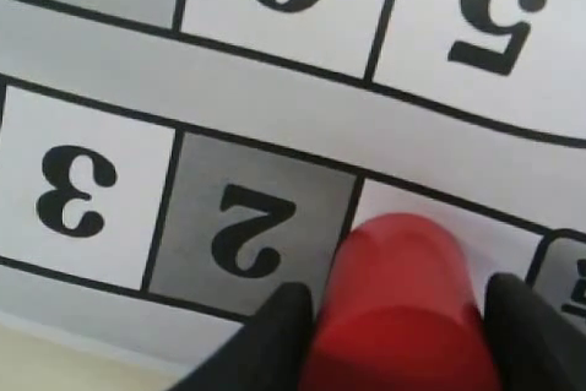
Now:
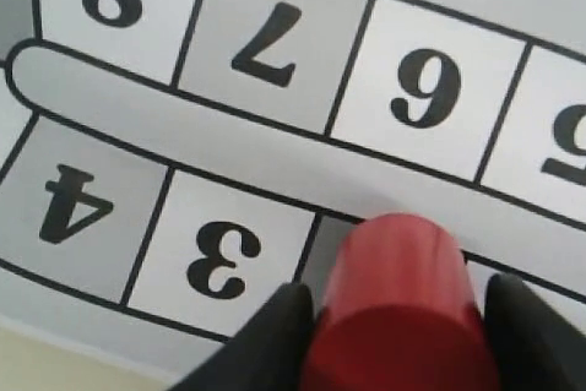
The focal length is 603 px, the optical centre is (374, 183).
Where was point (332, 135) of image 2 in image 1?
[183, 29]
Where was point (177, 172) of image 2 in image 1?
[8, 88]
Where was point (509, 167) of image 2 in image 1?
[408, 57]
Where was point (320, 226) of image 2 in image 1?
[183, 145]
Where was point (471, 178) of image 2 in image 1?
[360, 74]
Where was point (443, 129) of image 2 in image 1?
[319, 11]
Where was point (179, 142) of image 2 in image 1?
[5, 51]
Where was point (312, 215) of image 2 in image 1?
[171, 132]
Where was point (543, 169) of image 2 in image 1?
[451, 56]
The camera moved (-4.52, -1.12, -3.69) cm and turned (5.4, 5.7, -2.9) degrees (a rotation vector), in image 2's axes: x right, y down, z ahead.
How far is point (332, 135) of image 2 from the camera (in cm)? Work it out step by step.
In image 1: (183, 29)
Lens distortion: small
With the camera's turn undone = (183, 29) rotated by (-5.4, -5.7, 2.9) degrees = (126, 73)
Shift in x = 126 - 332 = -206 px
Pixels from centre = 126 - 374 = -248 px
Depth = (focal length × move right - pixels from centre × move ahead) / shift = (603 × (-4.52) - (-248) × (-3.69)) / (-206) = (-2725.56 - 915.12) / (-206) = -3640.68 / (-206) = 17.7 cm
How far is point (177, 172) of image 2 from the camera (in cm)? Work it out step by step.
In image 1: (8, 88)
Lens distortion: small
With the camera's turn undone = (8, 88) rotated by (-5.4, -5.7, 2.9) degrees = (-70, 120)
Shift in x = -70 - 177 = -247 px
Pixels from centre = -70 - 374 = -444 px
Depth = (focal length × move right - pixels from centre × move ahead) / shift = (603 × (-4.52) - (-444) × (-3.69)) / (-247) = (-2725.56 - 1638.36) / (-247) = -4363.92 / (-247) = 17.7 cm
